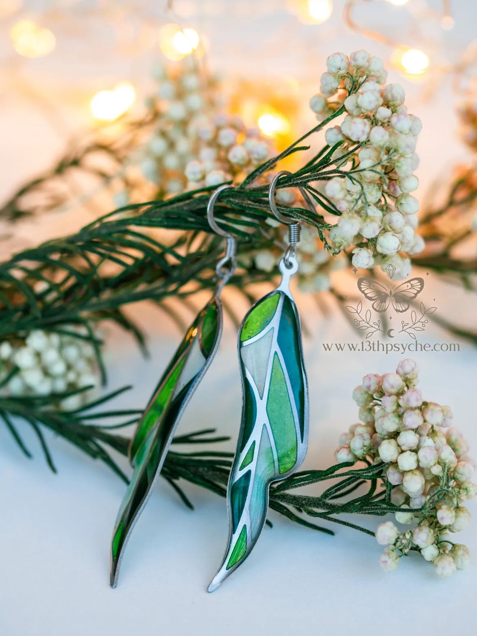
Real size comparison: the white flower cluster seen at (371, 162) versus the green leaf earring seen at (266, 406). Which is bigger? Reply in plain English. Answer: Looks like the green leaf earring.
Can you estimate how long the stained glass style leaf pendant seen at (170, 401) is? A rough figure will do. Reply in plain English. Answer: Somewhere around 72 mm.
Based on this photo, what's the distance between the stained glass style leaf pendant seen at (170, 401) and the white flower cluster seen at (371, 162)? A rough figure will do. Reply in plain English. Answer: About 53 mm.
